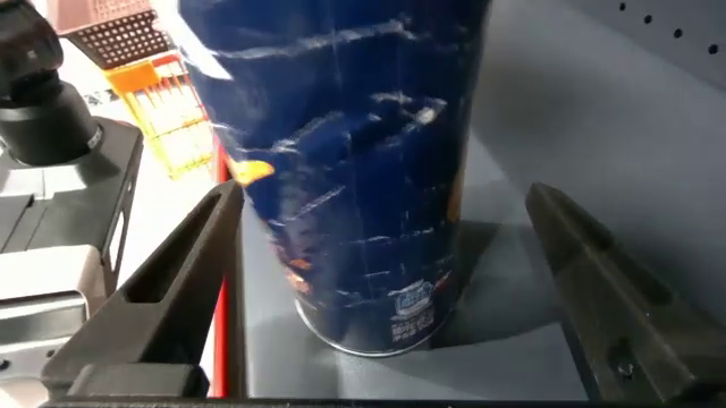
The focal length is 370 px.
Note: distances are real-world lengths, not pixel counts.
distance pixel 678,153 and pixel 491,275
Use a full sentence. Pixel 491,275 lies at a distance from pixel 678,153 of about 12.2 centimeters.
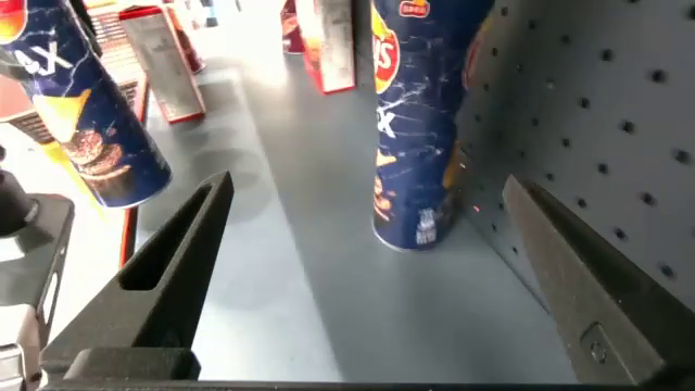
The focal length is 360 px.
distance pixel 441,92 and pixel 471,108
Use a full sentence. Pixel 471,108 lies at a distance from pixel 441,92 of about 7.5 centimeters.
